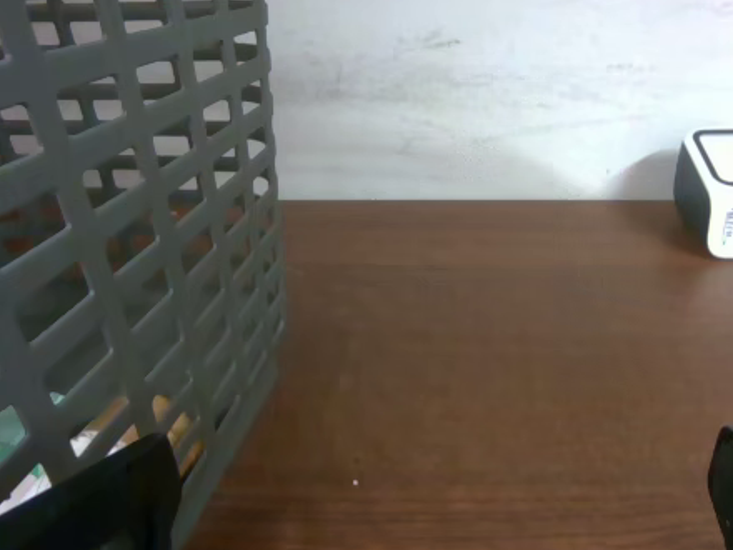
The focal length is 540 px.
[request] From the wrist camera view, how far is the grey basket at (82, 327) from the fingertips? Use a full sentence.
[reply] The distance from the fingertips to the grey basket at (82, 327) is 0.129 meters.
